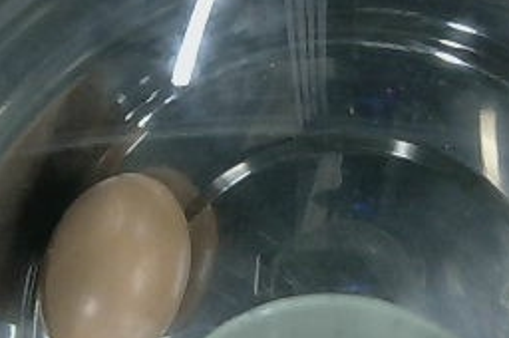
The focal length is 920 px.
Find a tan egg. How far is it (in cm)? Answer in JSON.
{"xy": [116, 265], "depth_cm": 25.8}
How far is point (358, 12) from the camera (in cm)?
23.1
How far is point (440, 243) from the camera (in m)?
0.281
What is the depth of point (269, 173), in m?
0.284
